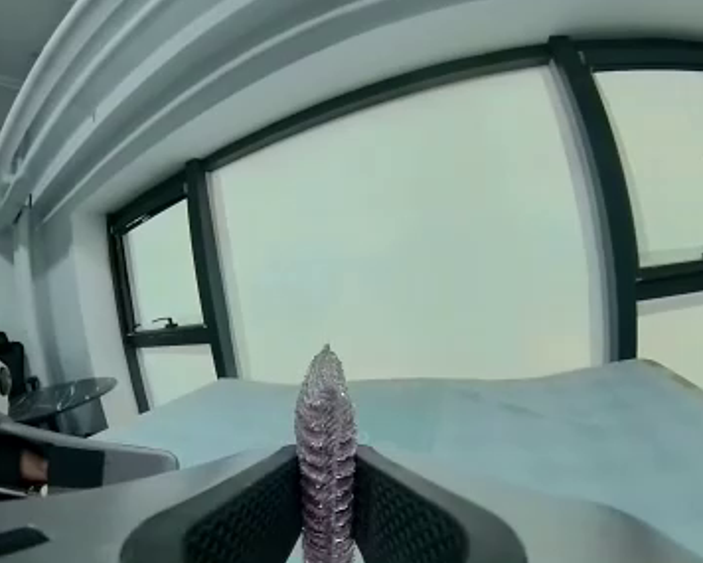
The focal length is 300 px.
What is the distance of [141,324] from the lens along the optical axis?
1.741m

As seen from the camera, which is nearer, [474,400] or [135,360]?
[474,400]

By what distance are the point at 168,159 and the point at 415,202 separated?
3.972ft

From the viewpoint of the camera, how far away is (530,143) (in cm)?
95.3

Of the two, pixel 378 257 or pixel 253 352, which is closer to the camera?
pixel 378 257

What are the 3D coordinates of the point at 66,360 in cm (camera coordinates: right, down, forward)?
(-210.9, 56.1, 161.1)

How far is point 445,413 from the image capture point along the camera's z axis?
1.910 feet

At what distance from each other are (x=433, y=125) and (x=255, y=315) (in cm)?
114.0

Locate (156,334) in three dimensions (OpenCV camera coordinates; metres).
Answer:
(-1.206, 0.322, 1.614)

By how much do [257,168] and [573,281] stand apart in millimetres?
1401

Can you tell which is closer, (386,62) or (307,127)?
(386,62)

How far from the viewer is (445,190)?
1.070 metres

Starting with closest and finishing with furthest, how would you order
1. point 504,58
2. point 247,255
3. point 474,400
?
point 474,400 → point 504,58 → point 247,255

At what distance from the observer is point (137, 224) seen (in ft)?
5.390

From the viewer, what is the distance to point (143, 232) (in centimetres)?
166.1

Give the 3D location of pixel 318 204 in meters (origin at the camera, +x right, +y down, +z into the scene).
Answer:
(-0.136, -0.330, 1.251)

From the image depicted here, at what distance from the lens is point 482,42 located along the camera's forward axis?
86.9cm

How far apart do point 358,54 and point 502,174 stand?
0.649 meters

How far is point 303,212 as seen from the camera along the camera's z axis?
127.7cm

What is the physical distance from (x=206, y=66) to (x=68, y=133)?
804 mm

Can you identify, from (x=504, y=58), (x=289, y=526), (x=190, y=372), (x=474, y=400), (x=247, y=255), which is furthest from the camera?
(x=190, y=372)

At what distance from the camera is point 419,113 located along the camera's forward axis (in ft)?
3.554

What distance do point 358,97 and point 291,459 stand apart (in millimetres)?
1300
